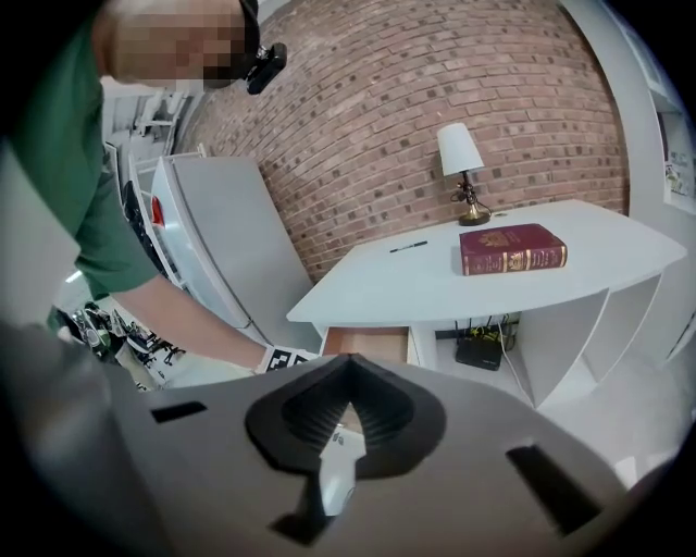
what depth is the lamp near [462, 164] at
43.3 centimeters or so.
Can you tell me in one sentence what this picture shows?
A person in a green shirt reaches toward an open drawer of a white desk that holds a lamp, a thick dark red book and a pen, in front of a brick wall.
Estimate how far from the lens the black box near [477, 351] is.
Approximately 73.6 centimeters.
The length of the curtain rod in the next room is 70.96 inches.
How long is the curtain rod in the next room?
70.96 inches
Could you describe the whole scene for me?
A fisheye view shows a white desk against a brick wall, with a small white-shaded lamp, a dark red book with gold decoration and a dark pen on top. A person in a green shirt stands on the left with one arm reaching toward an open drawer, and a tall grey appliance stands behind them. Below the desktop there is a black box-like object with cables, and part of a grey gripper fills the foreground.
